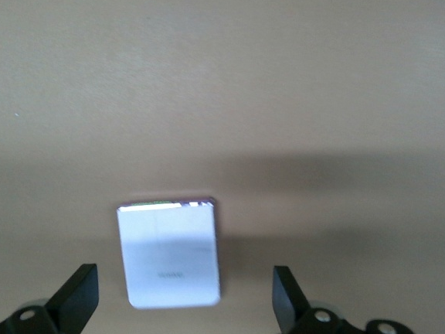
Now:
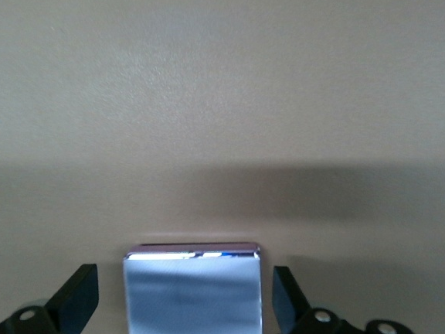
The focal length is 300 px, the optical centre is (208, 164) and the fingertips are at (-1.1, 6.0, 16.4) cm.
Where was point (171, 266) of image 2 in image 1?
[152, 216]
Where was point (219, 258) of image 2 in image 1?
[185, 208]
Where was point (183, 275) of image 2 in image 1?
[161, 223]
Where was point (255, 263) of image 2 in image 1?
[209, 209]
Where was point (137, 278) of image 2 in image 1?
[129, 227]
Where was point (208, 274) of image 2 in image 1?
[178, 220]
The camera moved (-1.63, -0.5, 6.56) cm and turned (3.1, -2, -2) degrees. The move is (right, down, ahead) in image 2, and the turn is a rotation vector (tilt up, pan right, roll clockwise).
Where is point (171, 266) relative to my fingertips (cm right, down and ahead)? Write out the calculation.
Match in image 1: (152, 216)
Lens distortion: small
Without the rotation = (152, 216) rotated by (-3.1, 2, 2) degrees = (160, 231)
Shift in y = 231 - 266 = -35 px
Pixels from centre = 231 - 164 = 67 px
Depth = (focal length × move down - pixels from centre × move ahead) / shift = (300 × (-0.5) - 67 × 6.56) / (-35) = (-150 - 439.52) / (-35) = -589.52 / (-35) = 16.8 cm
Right of the camera = (x - centre x) × depth / focal length = (171 - 208) × 16.8 / 300 = -2.1 cm
Down from the camera = (y - centre y) × depth / focal length = (266 - 164) × 16.8 / 300 = 5.7 cm
From the fingertips = (right, down, depth) - fingertips = (-2.1, 5.7, 16.8) - (-1.1, 6.0, 16.4) = (-1.0, -0.3, 0.4) cm
Would closing now pinch that exact spot? maybe
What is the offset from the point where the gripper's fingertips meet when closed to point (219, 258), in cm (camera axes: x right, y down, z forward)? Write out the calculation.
Match in image 1: (185, 208)
Lens distortion: small
Without the rotation = (185, 208) rotated by (-3.1, 2, 2) degrees = (194, 224)
Shift in y = 224 - 258 = -34 px
Pixels from centre = 224 - 164 = 60 px
Depth = (focal length × move down - pixels from centre × move ahead) / shift = (300 × (-0.5) - 60 × 6.56) / (-34) = (-150 - 393.6) / (-34) = -543.6 / (-34) = 16.0 cm
Right of the camera = (x - centre x) × depth / focal length = (219 - 208) × 16.0 / 300 = 0.6 cm
Down from the camera = (y - centre y) × depth / focal length = (258 - 164) × 16.0 / 300 = 5.0 cm
From the fingertips = (right, down, depth) - fingertips = (0.6, 5.0, 16.0) - (-1.1, 6.0, 16.4) = (1.7, -1.0, -0.4) cm
Would closing now pinch that exact spot? yes
